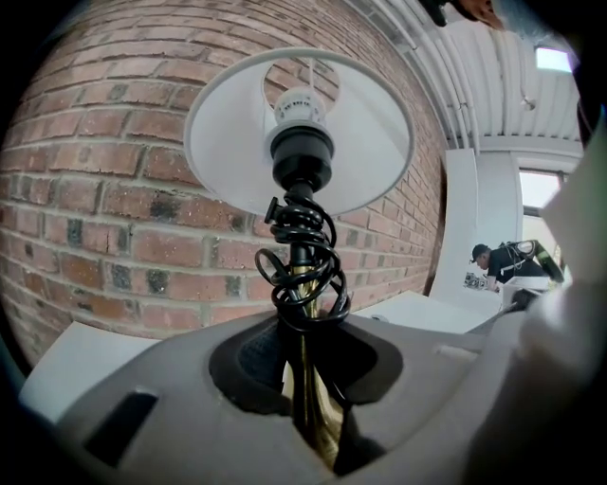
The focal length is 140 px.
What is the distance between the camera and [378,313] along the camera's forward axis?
42.0 cm

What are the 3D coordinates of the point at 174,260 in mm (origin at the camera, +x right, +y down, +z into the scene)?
(-188, 29, 166)

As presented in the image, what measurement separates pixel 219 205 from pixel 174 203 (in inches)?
2.56

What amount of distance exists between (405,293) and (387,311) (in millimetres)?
327

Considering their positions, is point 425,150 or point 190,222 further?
point 425,150

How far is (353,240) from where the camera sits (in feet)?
1.18

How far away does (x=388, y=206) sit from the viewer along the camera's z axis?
0.43 metres

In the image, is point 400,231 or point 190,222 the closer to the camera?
point 190,222

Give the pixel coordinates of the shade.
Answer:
(371, 142)

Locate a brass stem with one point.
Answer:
(308, 379)

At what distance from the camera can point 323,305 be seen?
13.25 inches

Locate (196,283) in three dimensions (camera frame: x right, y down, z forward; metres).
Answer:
(-0.166, 0.066, 0.187)

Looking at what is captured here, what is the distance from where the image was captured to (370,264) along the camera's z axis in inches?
16.61

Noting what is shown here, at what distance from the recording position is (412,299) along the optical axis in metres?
0.56

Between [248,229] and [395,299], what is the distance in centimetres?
65.5

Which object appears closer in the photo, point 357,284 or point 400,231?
point 357,284

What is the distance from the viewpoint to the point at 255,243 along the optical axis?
0.753 feet

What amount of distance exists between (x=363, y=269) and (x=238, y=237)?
1.159 ft

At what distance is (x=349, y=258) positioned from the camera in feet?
1.18
